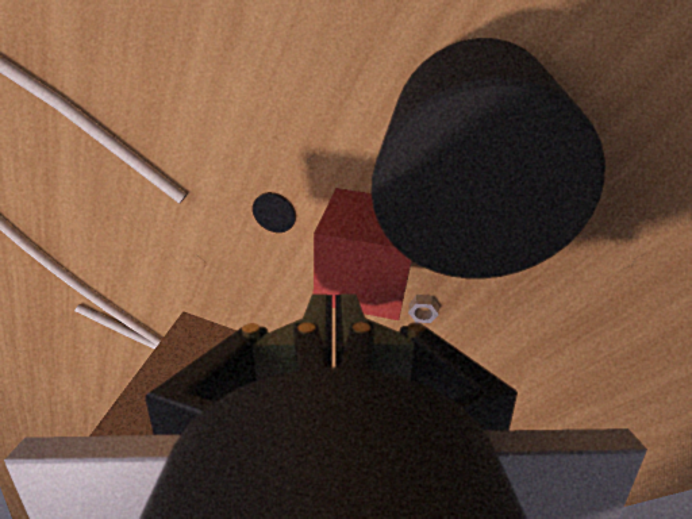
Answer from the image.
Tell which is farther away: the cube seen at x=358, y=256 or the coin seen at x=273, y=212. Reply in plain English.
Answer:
The coin sits farther back.
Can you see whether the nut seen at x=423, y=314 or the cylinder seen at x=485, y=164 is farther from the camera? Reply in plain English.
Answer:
Farther: the nut
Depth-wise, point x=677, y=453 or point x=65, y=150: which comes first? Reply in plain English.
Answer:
Point x=65, y=150 is closest.
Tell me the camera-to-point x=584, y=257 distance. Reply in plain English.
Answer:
Somewhere near 16.0 centimeters.
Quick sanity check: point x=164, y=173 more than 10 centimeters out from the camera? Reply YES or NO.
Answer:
YES
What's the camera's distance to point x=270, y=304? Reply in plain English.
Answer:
Roughly 21.8 centimeters from the viewpoint.
